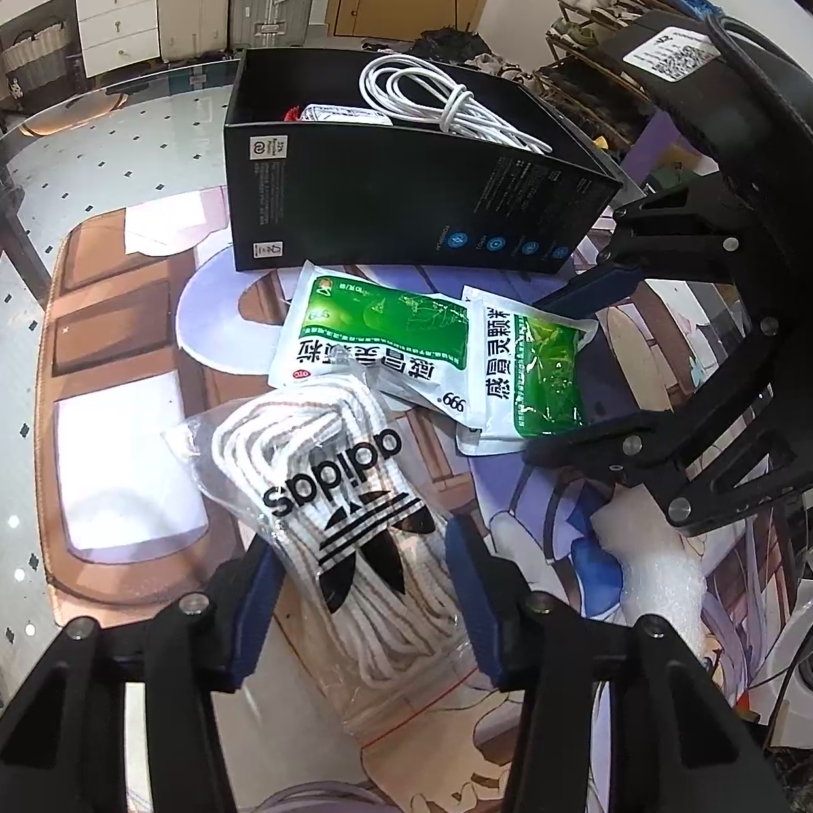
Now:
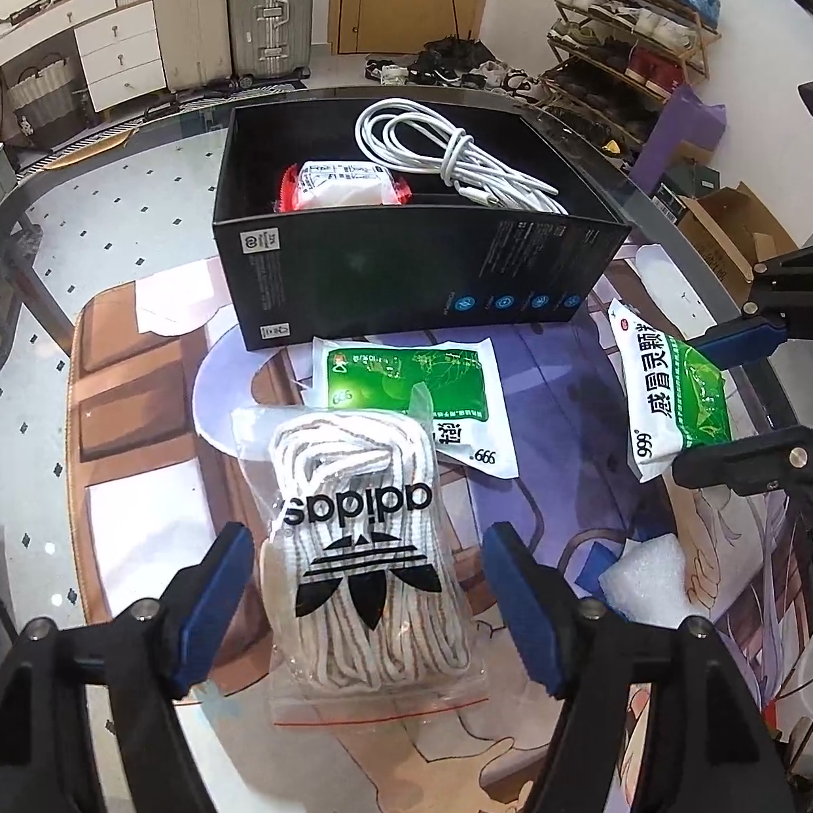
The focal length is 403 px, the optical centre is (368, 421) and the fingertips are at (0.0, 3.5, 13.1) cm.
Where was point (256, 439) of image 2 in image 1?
[240, 354]
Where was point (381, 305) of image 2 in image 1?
[377, 230]
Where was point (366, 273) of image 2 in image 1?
[365, 194]
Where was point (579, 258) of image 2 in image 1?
[570, 207]
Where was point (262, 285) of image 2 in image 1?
[263, 197]
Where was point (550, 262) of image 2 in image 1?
[542, 207]
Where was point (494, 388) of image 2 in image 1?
[477, 336]
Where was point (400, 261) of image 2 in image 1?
[400, 187]
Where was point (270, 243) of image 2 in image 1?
[278, 151]
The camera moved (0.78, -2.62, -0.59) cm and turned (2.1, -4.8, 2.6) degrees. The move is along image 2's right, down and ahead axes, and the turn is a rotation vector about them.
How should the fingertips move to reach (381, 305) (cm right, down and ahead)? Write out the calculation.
Match in image 1: (377, 230)
Lens distortion: too large to triangulate
Estimated depth ≈ 16.8 cm
Right of the camera ≈ 0.6 cm
Down from the camera ≈ -5.0 cm
Offset = (right, down, depth) − fingertips = (0.6, -5.0, 16.8) − (0.0, 3.5, 13.1) = (0.6, -8.5, 3.7) cm
Is that point where the fingertips would close? no
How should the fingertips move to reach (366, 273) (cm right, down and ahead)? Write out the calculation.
Match in image 1: (365, 194)
Lens distortion: too large to triangulate
Estimated depth ≈ 14.8 cm
Right of the camera ≈ -0.1 cm
Down from the camera ≈ -5.7 cm
Offset = (right, down, depth) − fingertips = (-0.1, -5.7, 14.8) − (0.0, 3.5, 13.1) = (-0.1, -9.2, 1.7) cm
Is that point where the fingertips would close? no
